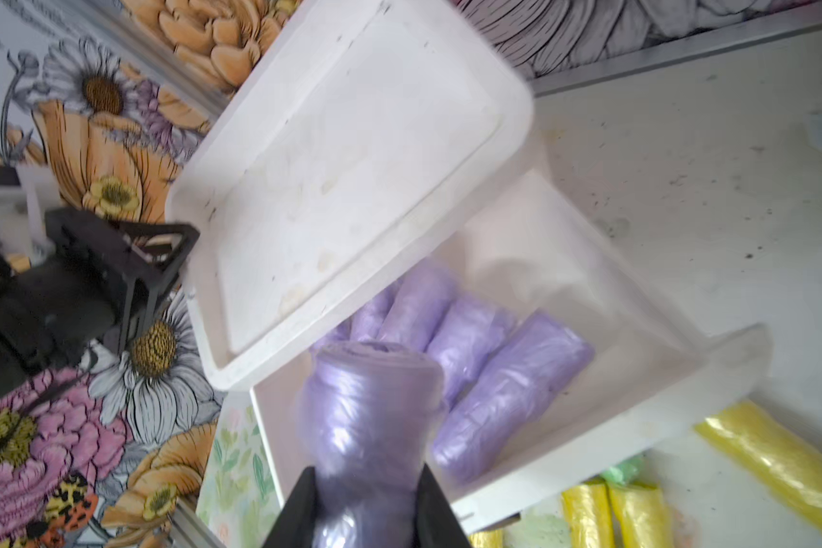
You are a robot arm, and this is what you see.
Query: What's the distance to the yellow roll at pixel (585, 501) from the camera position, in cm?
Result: Around 27.5 centimetres.
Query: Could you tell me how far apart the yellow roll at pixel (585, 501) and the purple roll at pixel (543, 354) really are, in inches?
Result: Around 7.3 inches.
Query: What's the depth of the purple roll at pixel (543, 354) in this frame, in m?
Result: Around 0.181 metres.
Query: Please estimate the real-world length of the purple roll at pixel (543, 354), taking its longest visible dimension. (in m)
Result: Around 0.105 metres.
